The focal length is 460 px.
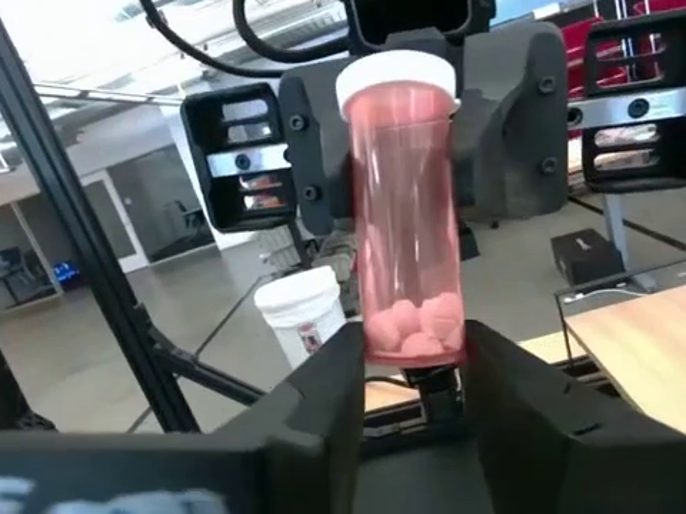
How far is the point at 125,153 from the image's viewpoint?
5.109 m

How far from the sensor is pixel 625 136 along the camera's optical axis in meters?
0.165

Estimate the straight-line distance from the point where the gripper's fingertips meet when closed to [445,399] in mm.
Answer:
536

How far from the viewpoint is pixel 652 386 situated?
1.174 feet

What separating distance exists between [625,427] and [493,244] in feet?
12.984

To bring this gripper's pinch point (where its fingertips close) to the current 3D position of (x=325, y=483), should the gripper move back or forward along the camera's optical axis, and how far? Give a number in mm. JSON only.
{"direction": "back", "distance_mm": 50}

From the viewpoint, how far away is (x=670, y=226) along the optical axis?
2.867 metres

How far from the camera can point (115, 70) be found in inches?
182.07

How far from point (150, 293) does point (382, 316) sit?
558.0 cm

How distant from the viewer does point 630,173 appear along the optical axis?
0.552ft

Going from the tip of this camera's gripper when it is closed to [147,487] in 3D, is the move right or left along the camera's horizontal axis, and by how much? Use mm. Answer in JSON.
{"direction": "left", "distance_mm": 31}

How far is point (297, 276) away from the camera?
2.522 m

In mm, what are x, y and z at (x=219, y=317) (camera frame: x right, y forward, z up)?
(-1073, 4071, -529)

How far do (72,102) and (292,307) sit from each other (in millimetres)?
4048

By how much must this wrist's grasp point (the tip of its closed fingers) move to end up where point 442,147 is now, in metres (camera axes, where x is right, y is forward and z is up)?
(0.007, -0.004, 0.044)

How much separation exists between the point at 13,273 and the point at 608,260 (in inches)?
212.70

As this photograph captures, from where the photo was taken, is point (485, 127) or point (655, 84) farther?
point (655, 84)

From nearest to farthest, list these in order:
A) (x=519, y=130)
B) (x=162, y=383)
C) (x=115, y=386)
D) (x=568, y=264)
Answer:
(x=519, y=130) → (x=162, y=383) → (x=568, y=264) → (x=115, y=386)

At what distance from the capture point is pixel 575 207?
155.78 inches

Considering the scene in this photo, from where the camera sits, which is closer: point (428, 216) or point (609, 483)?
point (609, 483)

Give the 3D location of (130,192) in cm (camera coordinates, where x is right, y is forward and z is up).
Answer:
(-234.5, 520.8, 72.0)

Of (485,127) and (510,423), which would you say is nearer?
(510,423)

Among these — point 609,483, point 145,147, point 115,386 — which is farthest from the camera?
point 145,147

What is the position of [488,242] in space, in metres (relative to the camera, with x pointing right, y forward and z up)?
(1.261, 3.950, 0.131)

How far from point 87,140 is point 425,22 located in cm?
567.3

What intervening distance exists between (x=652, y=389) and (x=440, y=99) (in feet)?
1.205

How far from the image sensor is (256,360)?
310.6 centimetres
